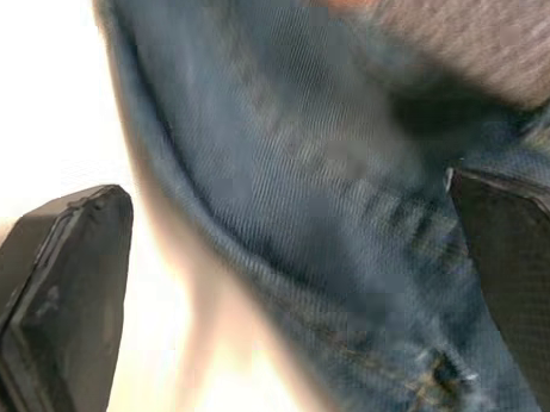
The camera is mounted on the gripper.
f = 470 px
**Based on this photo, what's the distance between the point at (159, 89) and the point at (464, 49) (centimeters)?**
It's about 8.1 centimeters.

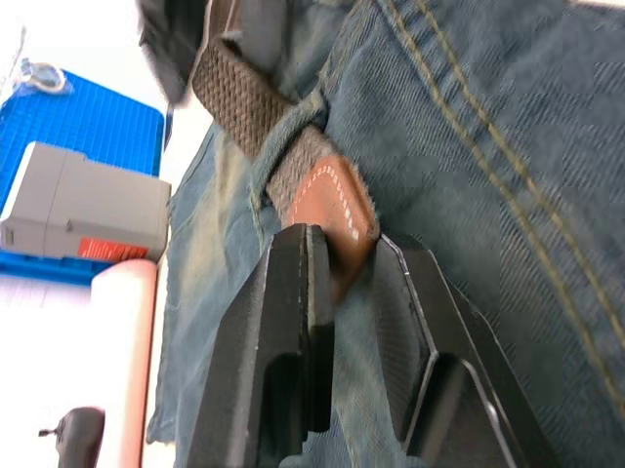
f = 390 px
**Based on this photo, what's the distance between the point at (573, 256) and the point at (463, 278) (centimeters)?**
It's about 2.3 centimeters.

